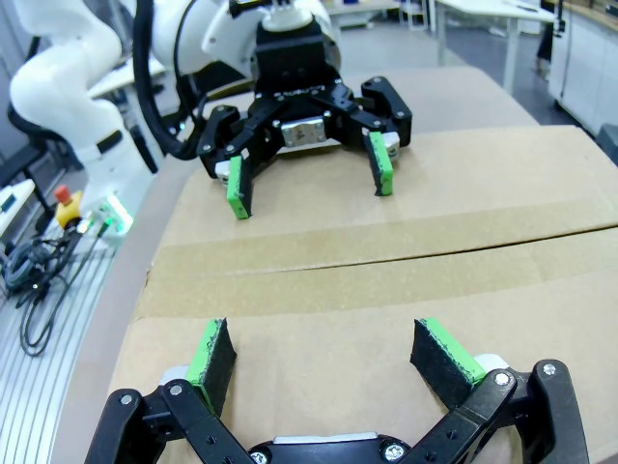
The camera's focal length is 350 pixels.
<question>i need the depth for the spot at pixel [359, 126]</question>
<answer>Close to 24.9 cm.</answer>
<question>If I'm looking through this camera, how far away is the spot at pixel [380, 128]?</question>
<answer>24.1 cm or so.</answer>
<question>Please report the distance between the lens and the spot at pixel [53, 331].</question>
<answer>It's 49.9 cm away.</answer>
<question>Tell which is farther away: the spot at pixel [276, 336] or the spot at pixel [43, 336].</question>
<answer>The spot at pixel [43, 336] is the farther one.</answer>
